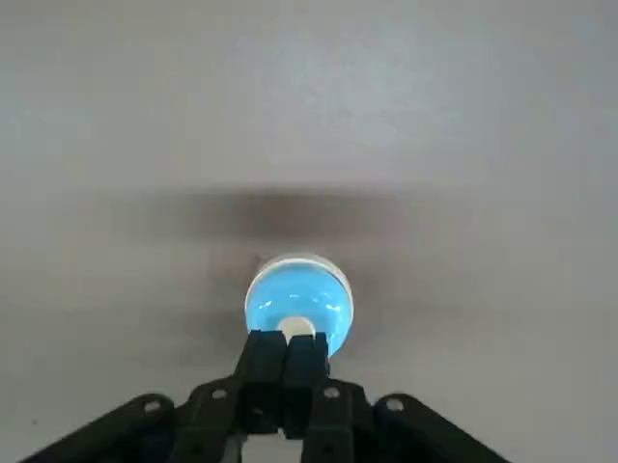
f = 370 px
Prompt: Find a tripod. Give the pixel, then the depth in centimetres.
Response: not in this picture

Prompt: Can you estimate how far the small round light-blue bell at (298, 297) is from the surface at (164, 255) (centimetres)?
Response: 8.7 cm

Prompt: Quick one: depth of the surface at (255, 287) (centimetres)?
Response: 20.6 cm

